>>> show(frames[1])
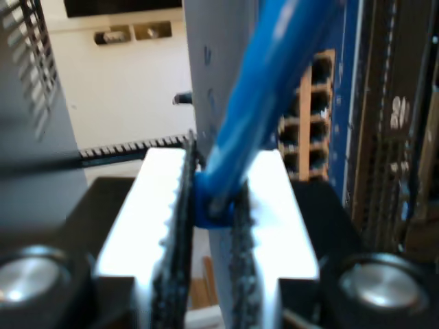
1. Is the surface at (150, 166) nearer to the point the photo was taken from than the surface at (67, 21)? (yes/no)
yes
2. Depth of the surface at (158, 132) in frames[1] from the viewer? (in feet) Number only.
8.7
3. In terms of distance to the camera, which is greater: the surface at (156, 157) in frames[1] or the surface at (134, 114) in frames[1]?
surface at (134, 114) in frames[1]
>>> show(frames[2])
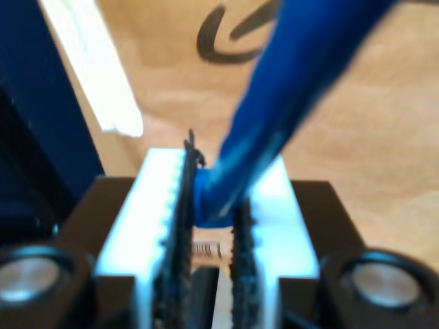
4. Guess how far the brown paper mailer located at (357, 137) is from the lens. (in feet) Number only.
1.3
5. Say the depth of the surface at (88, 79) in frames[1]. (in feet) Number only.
8.0
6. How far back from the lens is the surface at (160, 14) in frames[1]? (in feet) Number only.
7.5
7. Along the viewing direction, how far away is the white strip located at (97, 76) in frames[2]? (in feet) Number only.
1.2
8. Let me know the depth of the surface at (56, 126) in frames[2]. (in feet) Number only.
1.5
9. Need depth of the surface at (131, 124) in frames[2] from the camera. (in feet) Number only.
1.4
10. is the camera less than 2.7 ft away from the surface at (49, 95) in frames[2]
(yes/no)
yes
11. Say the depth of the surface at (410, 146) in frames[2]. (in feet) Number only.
1.3
